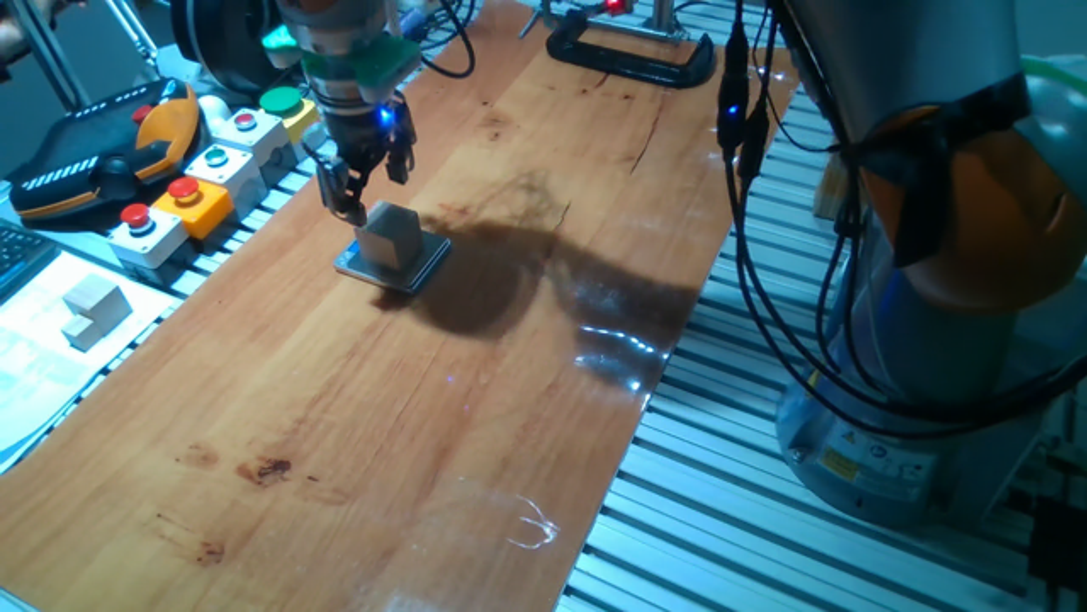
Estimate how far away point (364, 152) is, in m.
0.886
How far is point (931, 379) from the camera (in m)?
0.655
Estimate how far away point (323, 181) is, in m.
0.870
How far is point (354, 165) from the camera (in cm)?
88.0
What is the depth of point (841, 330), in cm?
71.1
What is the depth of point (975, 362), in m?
0.650
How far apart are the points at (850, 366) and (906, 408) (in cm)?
5.8
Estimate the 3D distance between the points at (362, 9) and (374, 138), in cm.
15.9
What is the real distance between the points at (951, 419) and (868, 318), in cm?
10.7
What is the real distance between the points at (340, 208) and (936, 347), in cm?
62.4
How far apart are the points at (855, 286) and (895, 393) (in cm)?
10.5
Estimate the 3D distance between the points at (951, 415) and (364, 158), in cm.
64.9
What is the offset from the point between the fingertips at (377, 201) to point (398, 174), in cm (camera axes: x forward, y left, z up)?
1.5, -2.3, 3.6
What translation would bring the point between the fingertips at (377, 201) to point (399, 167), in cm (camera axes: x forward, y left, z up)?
0.3, -2.7, 4.3
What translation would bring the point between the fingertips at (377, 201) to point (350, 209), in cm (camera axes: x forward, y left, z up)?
-5.7, 2.0, -1.8
